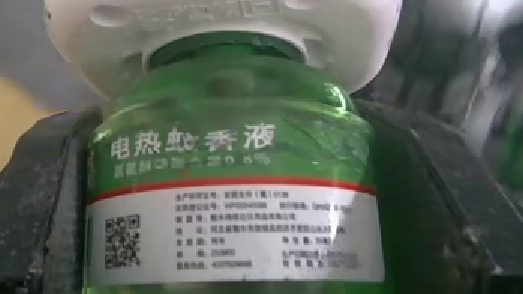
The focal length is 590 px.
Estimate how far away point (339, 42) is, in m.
0.088
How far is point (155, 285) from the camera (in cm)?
6.7
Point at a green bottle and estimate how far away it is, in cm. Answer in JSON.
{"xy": [231, 194], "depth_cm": 6.8}
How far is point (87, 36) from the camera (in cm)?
8.5
